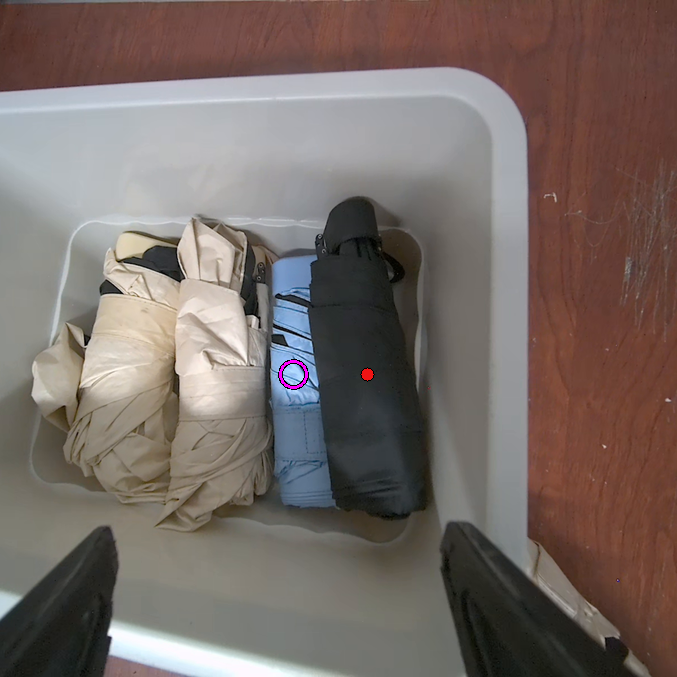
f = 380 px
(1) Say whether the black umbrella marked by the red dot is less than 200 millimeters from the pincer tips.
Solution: Yes.
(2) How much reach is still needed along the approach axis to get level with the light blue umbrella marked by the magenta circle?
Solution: About 144 millimeters, forward only.
